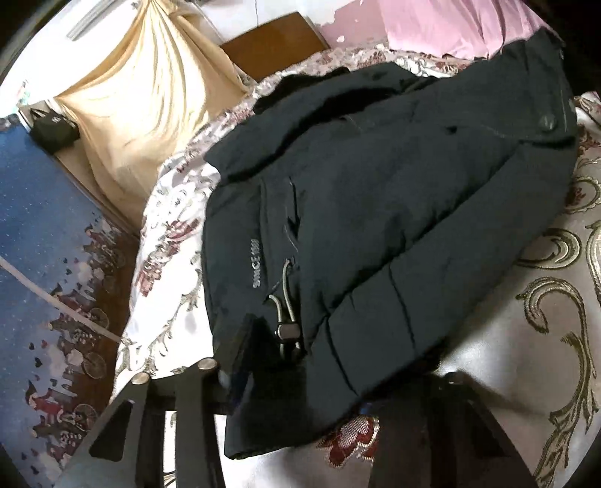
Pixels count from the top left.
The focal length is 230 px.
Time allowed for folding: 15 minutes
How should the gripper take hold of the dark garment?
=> Pinch a thick fold of the fabric gently and lift slowly so the cord doesn't snag.
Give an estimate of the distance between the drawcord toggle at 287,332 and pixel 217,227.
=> around 7.0 inches
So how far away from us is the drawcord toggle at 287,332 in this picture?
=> around 4.4 inches
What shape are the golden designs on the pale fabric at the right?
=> Curling, leafy scrolls
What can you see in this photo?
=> A dark padded garment on a patterned cover, black gripper jaws, a draped yellowish cloth, a pink cloth and a blue printed cover.
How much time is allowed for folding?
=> 15 minutes
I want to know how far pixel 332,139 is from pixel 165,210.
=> around 15.7 inches
